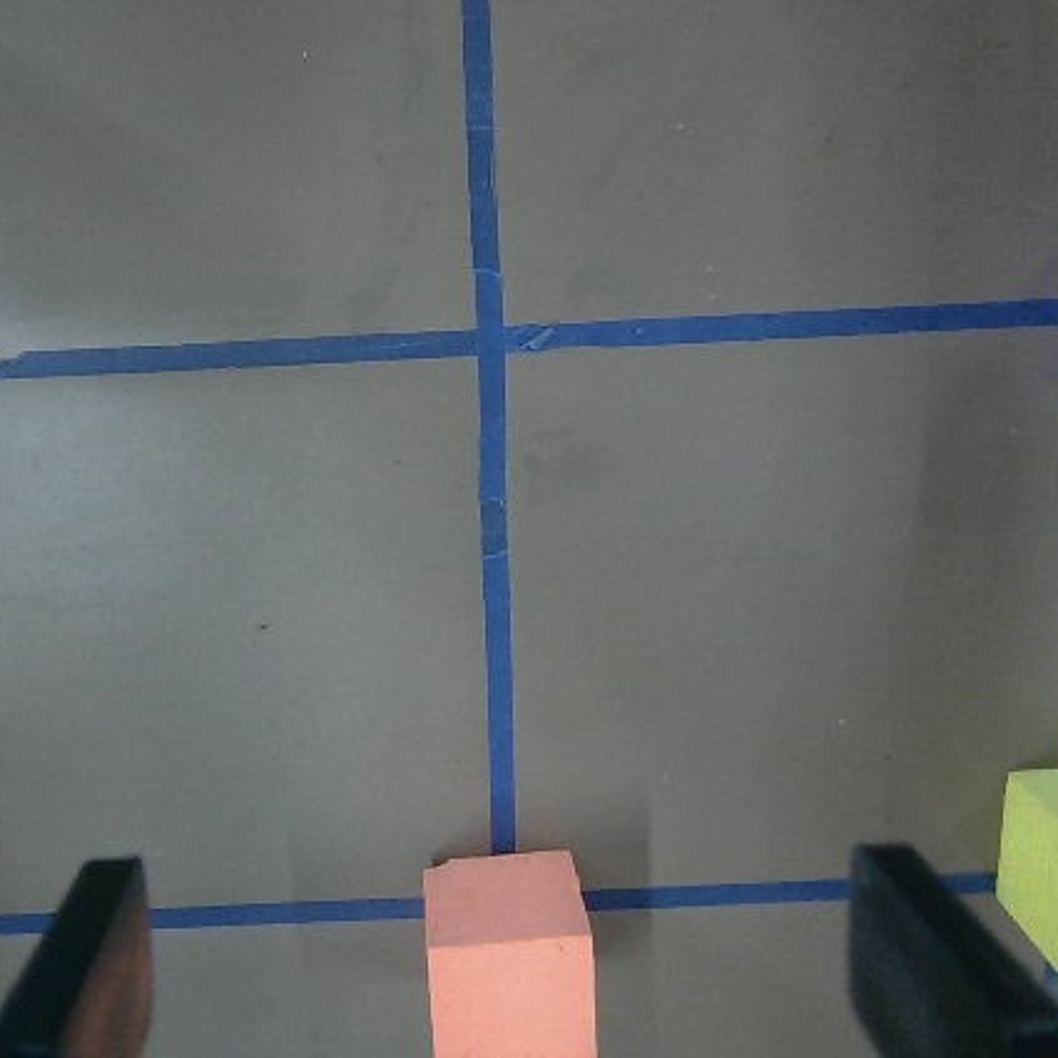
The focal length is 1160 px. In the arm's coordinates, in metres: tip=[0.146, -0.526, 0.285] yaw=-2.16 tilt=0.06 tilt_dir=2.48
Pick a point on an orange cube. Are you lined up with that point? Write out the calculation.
Orange cube: at (504, 919)
Spot straight below the gripper: (441, 478)
Offset right in the image ≈ 0.020 m
Offset up in the image ≈ -0.165 m
Image right, in the arm's axes = (cos(yaw), sin(yaw)) = (cos(-2.16), sin(-2.16)) = (-0.556, -0.831)
Image up, in the arm's axes = (-sin(yaw), cos(yaw)) = (0.831, -0.556)
Move = offset right · image right + offset up · image up = 0.020 · (-0.556, -0.831) + (-0.165) · (0.831, -0.556) = (-0.148, 0.075) m
New position = tip + move = (0.146, -0.526) + (-0.148, 0.075) = (-0.002, -0.451) m
Length of the move = √((-0.148)² + 0.075²) = 0.166 m
Lined up (within 0.02 m)? 0.166 ≥ 0.02, so no
